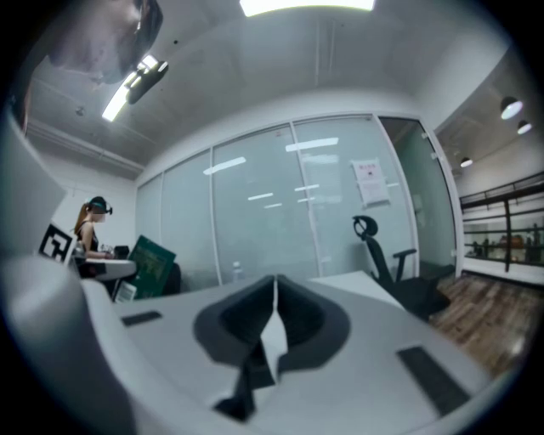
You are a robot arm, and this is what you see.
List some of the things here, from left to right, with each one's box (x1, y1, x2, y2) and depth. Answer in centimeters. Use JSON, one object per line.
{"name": "black office chair", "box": [161, 263, 184, 297], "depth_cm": 58.8}
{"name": "clear plastic bottle", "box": [233, 262, 244, 282], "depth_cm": 68.5}
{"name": "white paper sign", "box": [352, 159, 390, 206], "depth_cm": 108.0}

